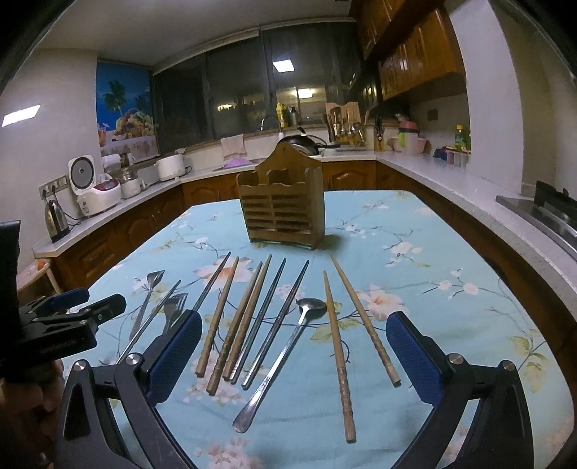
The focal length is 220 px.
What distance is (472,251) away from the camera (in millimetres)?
303

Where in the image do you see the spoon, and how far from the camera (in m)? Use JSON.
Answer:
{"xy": [259, 397], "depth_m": 0.160}

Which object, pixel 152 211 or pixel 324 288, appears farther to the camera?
pixel 152 211

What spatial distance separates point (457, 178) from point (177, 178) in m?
1.996

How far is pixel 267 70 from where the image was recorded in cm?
163.2

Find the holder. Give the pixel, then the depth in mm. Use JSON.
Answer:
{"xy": [285, 206], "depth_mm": 374}

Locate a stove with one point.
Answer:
(541, 213)

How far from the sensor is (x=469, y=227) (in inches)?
15.88

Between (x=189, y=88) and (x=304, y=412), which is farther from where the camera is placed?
(x=189, y=88)

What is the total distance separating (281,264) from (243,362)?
0.184m

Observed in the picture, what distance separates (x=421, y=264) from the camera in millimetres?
299

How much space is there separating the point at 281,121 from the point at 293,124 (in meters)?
0.121

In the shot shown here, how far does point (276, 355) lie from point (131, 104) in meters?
2.585

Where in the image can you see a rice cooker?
[94, 184]

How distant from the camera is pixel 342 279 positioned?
11.76 inches

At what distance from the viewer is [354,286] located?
0.923 feet

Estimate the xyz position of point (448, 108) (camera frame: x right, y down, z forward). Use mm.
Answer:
(1042, -933, 997)

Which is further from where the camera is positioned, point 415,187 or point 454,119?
point 454,119

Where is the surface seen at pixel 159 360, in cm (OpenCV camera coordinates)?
(-4.9, 4.1, 6.3)

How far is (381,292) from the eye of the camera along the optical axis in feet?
0.861

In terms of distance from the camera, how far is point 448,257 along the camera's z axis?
11.83 inches
